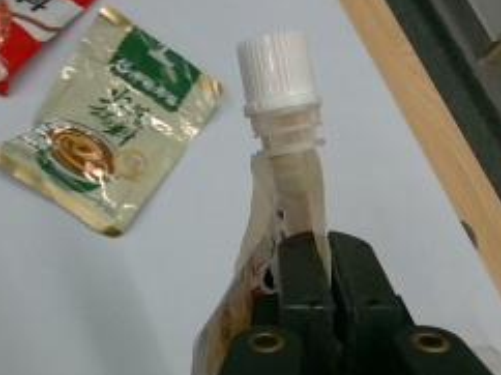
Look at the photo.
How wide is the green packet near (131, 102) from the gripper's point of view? Close to 0.170 m.
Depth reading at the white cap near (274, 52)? It's about 0.096 m away.
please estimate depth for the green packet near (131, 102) Close to 0.407 m.
